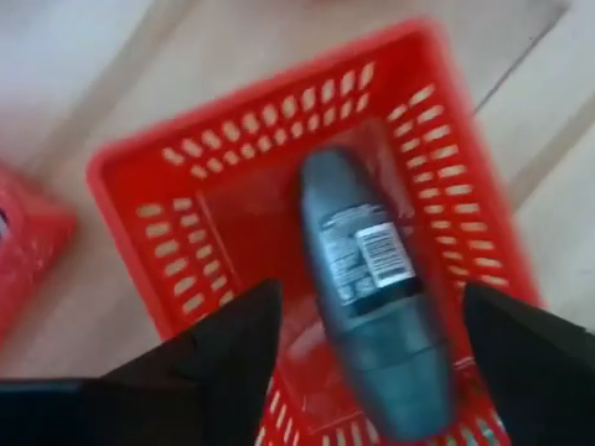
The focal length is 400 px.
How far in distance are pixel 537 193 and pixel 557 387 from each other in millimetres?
163

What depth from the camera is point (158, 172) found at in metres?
0.145

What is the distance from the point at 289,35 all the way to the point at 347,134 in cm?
5.5

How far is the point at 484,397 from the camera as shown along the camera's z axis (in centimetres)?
16.1

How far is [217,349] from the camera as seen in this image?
68mm

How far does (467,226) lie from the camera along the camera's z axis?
155 mm

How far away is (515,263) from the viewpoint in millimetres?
137

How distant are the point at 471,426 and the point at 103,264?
0.582 ft

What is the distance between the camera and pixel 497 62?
0.195m

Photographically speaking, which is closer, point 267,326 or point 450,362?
point 267,326

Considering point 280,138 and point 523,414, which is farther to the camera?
point 280,138

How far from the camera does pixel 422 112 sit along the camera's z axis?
155 millimetres

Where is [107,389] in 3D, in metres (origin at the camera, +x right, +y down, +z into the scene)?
(-0.018, 0.016, 0.040)

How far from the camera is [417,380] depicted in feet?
0.493

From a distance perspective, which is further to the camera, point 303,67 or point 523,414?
point 303,67

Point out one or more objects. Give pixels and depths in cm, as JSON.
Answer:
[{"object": "single grey bottle", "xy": [363, 285], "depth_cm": 15.6}]

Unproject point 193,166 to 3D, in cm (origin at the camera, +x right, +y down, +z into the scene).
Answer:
(-3.9, -2.2, 15.9)

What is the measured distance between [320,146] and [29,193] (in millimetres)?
130
